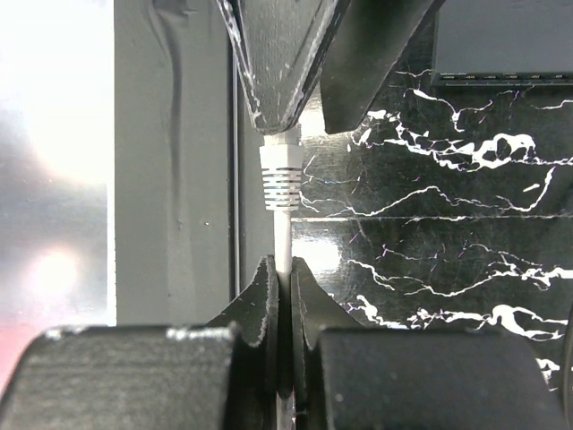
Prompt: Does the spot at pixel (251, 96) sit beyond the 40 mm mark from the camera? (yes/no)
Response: Yes

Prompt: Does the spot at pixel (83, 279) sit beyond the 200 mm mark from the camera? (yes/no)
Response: Yes

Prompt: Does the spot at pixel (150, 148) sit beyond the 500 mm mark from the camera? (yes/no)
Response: No

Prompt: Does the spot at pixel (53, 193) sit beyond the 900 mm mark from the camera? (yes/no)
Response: No

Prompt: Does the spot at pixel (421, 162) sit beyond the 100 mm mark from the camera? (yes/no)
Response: Yes

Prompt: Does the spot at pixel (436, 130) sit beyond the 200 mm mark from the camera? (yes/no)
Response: Yes

